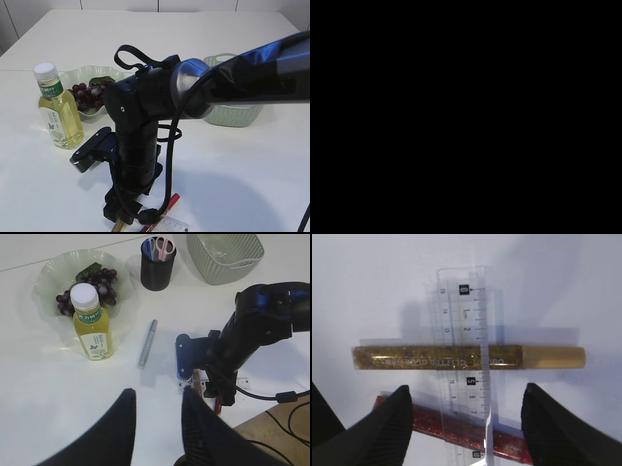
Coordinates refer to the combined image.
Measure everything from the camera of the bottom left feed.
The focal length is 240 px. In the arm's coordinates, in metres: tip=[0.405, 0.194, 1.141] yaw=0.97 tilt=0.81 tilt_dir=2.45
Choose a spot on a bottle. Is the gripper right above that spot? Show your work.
Bottle: pixel (93, 326)
Going straight down, the gripper lands at: (138, 441)
Offset right in the image ~ -0.087 m
Offset up in the image ~ 0.175 m
Image right, in the arm's axes = (cos(yaw), sin(yaw)) = (cos(0.97), sin(0.97)) = (0.565, 0.825)
Image up, in the arm's axes = (-sin(yaw), cos(yaw)) = (-0.825, 0.565)
Move = offset right * image right + offset up * image up = -0.087 * (0.565, 0.825) + 0.175 * (-0.825, 0.565) = (-0.194, 0.027) m
Target = tip + move = (0.405, 0.194) + (-0.194, 0.027) = (0.211, 0.221) m
Distance to move = sqrt((-0.194)**2 + 0.027**2) = 0.196 m
Lined up (within 0.02 m)? 0.196 >= 0.02, so no
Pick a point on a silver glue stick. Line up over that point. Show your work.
Silver glue stick: pixel (146, 343)
Going straight down, the gripper lands at: (138, 441)
Offset right in the image ~ 0.011 m
Offset up in the image ~ 0.209 m
Image right, in the arm's axes = (cos(yaw), sin(yaw)) = (cos(0.97), sin(0.97)) = (0.565, 0.825)
Image up, in the arm's axes = (-sin(yaw), cos(yaw)) = (-0.825, 0.565)
Move = offset right * image right + offset up * image up = 0.011 * (0.565, 0.825) + 0.209 * (-0.825, 0.565) = (-0.166, 0.127) m
Target = tip + move = (0.405, 0.194) + (-0.166, 0.127) = (0.239, 0.321) m
Distance to move = sqrt((-0.166)**2 + 0.127**2) = 0.209 m
Lined up already (within 0.02 m)? 0.209 >= 0.02, so no
